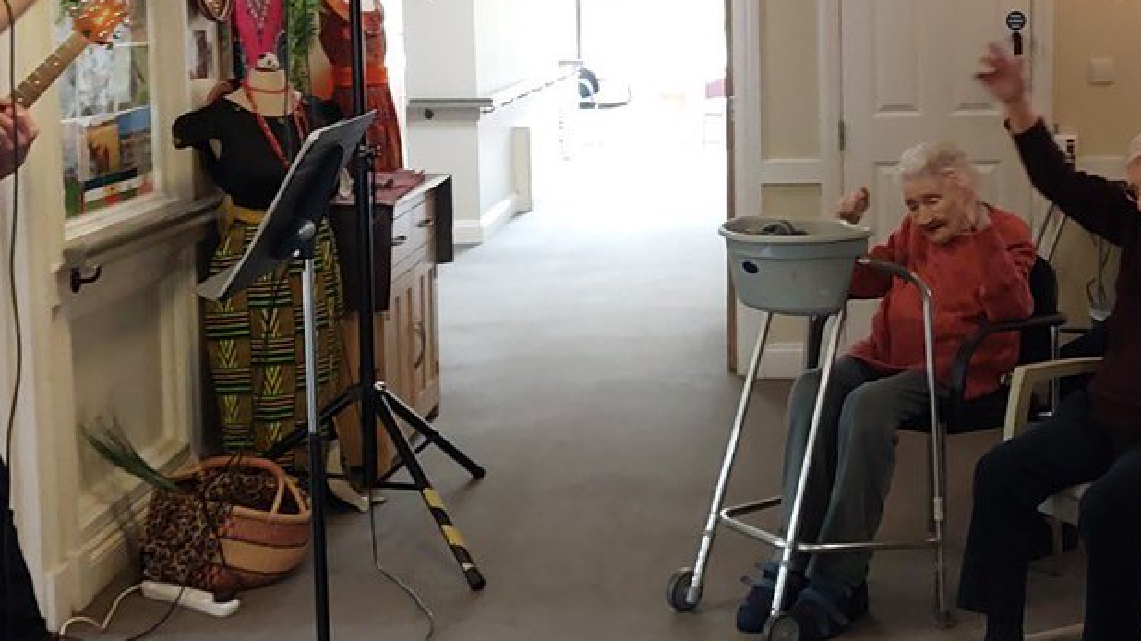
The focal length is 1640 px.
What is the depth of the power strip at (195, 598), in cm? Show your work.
Endpoints: (138, 586), (239, 610)
True size ~ 25.3 cm
Apparent size = sqrt((239 - 138)**2 + (610 - 586)**2) = 104 px
Distance from the camera = focal length * true size / apparent size = 1640 * 25.3 / 104 = 399.0 cm
